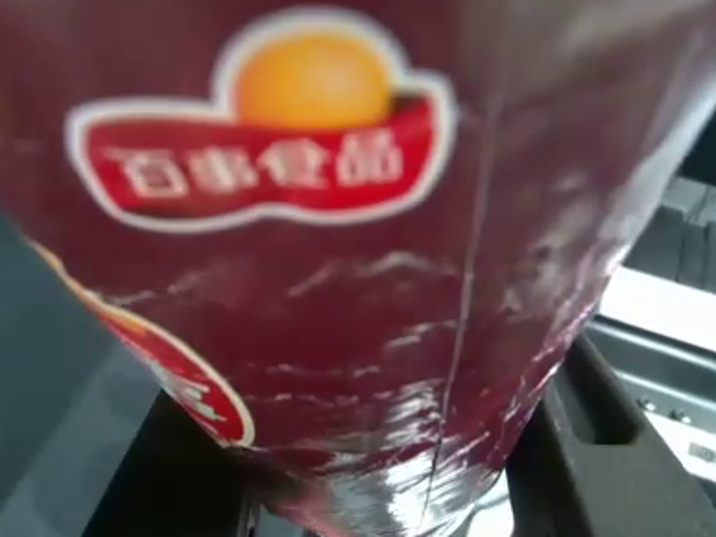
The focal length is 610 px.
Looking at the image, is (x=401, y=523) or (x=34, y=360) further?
(x=34, y=360)

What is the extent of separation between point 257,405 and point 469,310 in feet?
0.072

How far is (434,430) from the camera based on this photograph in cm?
6.4

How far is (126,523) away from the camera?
7.0cm

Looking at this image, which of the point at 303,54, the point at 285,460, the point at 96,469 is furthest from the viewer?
the point at 96,469

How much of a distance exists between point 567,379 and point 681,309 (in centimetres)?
42.5

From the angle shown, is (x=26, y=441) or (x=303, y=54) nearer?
(x=303, y=54)

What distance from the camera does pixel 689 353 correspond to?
446mm

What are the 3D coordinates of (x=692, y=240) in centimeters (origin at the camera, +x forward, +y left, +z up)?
(50.0, -26.4, 2.1)

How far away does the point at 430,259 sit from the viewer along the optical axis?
0.042 m

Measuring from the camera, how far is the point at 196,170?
0.036 m

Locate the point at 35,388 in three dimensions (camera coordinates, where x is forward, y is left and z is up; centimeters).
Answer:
(30.4, 16.5, -6.1)

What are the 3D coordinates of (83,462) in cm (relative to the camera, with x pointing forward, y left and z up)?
(28.4, 13.1, -9.3)

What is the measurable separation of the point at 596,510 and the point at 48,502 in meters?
0.276

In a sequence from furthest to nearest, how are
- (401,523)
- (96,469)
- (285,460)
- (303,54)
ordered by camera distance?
(96,469) → (401,523) → (285,460) → (303,54)

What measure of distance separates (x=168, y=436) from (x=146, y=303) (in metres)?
0.043

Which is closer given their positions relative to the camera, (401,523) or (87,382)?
(401,523)

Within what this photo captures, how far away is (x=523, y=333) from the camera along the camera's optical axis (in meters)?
0.053

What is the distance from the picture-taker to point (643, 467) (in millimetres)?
75

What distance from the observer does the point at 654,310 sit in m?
0.461

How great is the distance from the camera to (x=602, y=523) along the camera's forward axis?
0.068 m

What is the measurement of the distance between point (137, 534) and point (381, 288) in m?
0.048

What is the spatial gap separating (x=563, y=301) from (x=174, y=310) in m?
0.032
